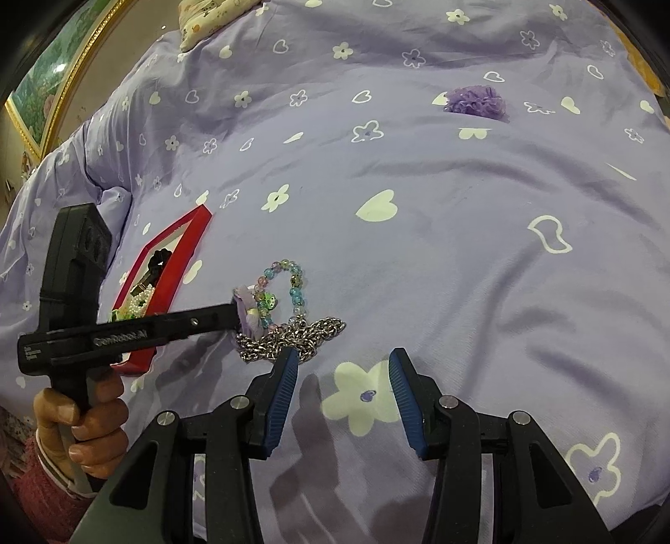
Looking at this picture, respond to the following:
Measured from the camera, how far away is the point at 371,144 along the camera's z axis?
10.67 inches

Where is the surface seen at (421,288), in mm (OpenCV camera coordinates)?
(48, 1, 146)

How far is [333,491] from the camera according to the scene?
0.313 feet

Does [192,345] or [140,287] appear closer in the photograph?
[192,345]

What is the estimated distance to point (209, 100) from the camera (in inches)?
17.04

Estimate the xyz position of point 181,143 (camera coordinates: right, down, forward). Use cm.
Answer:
(-41.7, -37.5, 50.1)

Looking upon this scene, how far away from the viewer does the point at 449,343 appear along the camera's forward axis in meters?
0.12

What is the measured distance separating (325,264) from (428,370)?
0.11m

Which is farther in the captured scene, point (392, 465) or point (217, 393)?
point (217, 393)

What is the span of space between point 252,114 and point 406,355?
585 millimetres

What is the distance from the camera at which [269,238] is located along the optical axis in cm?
25.3

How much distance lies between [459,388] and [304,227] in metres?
0.19

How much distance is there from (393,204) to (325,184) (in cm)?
9.5

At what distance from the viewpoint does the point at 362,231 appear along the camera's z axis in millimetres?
200

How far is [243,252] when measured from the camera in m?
0.26

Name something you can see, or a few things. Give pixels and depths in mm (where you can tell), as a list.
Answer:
- chain (293, 335)
- bracelet (293, 276)
- purple band (251, 312)
- bedspread (461, 251): 148 mm
- purple frilly scrunchie (475, 101): 213 mm

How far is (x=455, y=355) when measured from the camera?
0.11m

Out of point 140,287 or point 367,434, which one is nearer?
point 367,434
